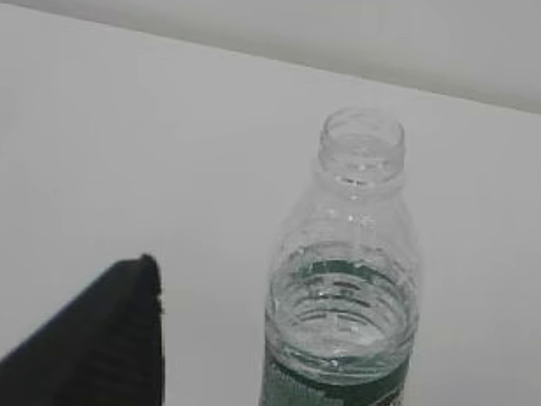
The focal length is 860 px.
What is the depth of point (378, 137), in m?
0.293
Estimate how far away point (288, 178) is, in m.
0.529
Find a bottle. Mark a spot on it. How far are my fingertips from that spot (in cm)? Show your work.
Where the fingertips would meet: at (358, 293), depth ≈ 12.1 cm
Bottle: at (345, 283), depth ≈ 31.3 cm
Forward = object depth - fingertip depth = 31.3 - 12.1 = 19.2 cm
Right of the fingertips ≈ -0.7 cm
Down from the fingertips ≈ 3.7 cm
Straight-line distance = sqrt(forward^2 + right^2 + down^2) = sqrt(19.2^2 + (-0.7)^2 + 3.7^2) = 19.6 cm
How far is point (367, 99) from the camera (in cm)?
60.6
